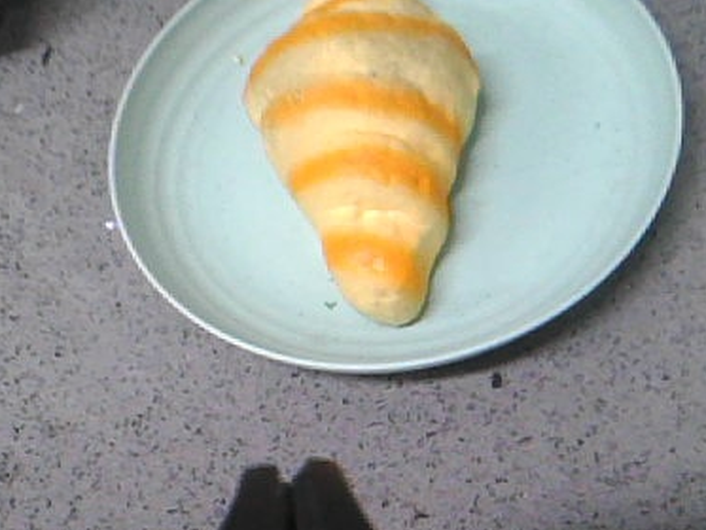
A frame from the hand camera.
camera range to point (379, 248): 30 centimetres
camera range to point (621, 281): 31 centimetres
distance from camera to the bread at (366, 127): 31 centimetres
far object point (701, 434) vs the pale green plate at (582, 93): the pale green plate at (582, 93)
